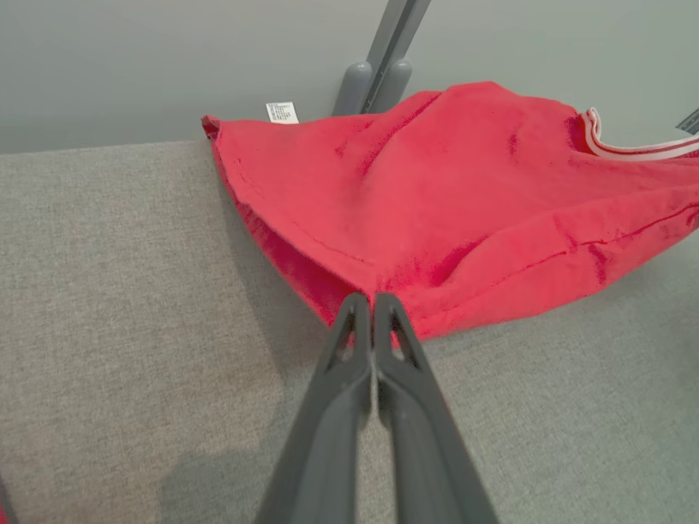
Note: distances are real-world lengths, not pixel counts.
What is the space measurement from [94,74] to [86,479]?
439 mm

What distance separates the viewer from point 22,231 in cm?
23.1

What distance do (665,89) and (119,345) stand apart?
1.105m

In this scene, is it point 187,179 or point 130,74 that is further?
point 130,74

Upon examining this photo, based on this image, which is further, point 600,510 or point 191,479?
point 600,510

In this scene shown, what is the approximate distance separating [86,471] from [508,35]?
694 millimetres

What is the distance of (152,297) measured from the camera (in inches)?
8.99

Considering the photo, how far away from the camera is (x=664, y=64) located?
2.525 feet

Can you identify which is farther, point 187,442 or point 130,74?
point 130,74

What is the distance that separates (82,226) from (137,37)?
0.978ft

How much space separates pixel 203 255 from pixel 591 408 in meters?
0.263

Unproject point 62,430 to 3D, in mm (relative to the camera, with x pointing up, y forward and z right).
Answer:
(-72, 188, -122)

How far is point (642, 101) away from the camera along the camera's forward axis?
872 millimetres

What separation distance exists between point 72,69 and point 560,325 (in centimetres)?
52.9

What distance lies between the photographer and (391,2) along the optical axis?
0.497 m

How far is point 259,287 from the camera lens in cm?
24.8

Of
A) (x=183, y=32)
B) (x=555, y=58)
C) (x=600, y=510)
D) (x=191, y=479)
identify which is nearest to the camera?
(x=191, y=479)

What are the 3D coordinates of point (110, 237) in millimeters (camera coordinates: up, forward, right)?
(14, 241, -132)

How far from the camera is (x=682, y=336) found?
339mm

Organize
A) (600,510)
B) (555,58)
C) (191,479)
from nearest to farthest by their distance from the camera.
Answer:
(191,479) → (600,510) → (555,58)

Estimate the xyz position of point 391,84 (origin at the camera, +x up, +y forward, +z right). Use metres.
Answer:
(0.267, 0.624, 0.062)

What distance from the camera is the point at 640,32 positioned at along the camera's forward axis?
2.178 ft

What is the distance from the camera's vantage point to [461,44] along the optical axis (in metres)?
0.603
